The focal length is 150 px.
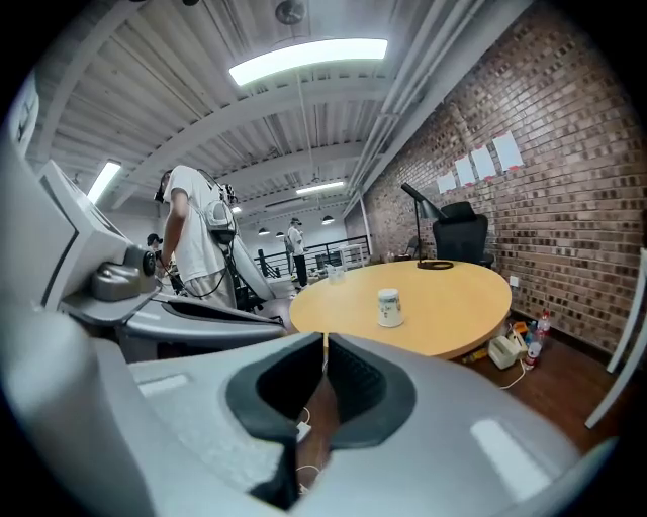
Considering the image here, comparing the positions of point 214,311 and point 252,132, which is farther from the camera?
point 252,132

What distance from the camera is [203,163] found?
229.9 centimetres

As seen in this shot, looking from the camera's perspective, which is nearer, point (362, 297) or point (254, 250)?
point (362, 297)

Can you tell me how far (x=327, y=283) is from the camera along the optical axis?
975mm

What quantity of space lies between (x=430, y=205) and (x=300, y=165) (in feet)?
9.79

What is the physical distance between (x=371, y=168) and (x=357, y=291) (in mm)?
4150

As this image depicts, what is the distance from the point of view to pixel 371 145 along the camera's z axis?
99.98 inches

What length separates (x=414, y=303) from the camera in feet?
1.53

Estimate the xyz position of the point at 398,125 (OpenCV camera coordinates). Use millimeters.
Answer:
(1325, -2333, 2063)

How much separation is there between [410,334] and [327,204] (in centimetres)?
507.8

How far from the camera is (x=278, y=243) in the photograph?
506.1 cm

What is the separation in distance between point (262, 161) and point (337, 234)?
3.23m

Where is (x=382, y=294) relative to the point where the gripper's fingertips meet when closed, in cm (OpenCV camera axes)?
(16.7, 5.2, 29.3)

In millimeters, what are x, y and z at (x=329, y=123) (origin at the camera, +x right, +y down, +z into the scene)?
(83, -2374, 2220)

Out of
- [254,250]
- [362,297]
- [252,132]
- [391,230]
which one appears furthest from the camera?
[254,250]

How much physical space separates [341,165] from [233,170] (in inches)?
104.85

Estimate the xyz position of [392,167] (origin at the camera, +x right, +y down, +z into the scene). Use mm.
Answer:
(1430, -1872, 2776)

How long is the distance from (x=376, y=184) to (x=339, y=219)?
1.75 m

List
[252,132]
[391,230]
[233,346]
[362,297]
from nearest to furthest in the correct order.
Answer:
[233,346] → [362,297] → [252,132] → [391,230]

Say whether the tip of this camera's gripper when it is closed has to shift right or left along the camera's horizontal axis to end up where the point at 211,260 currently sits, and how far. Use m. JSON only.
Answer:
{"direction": "left", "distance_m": 0.560}

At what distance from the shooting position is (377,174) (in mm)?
3570

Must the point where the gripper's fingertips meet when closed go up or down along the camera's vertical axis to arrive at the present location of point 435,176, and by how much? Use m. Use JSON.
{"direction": "up", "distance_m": 1.170}

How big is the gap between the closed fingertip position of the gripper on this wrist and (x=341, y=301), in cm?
55.0

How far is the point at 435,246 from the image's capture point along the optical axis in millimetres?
2070

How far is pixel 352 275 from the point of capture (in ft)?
3.44

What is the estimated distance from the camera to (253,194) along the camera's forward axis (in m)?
4.30
